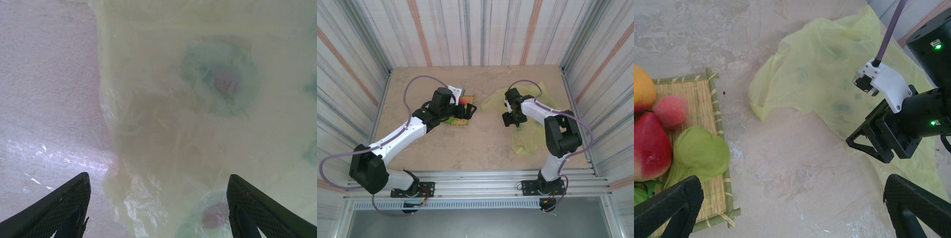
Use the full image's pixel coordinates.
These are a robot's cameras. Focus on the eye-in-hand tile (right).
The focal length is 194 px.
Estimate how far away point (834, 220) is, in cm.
29.5
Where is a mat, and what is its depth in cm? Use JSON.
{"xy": [689, 95], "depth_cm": 28.3}
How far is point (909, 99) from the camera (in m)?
0.249
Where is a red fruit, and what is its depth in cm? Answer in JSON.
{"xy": [649, 149], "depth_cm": 19.4}
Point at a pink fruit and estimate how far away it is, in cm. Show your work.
Pixel: (671, 110)
Endpoints: (663, 98), (681, 124)
Apparent size = √((681 − 663)² + (124 − 98)²) = 32 px
Real size ≈ 3.9 cm
Distance = focal length × real size / apparent size = 194 × 3.9 / 32 = 23.6 cm
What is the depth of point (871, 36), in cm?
53.4
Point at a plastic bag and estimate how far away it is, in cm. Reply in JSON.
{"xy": [832, 84], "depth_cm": 41.3}
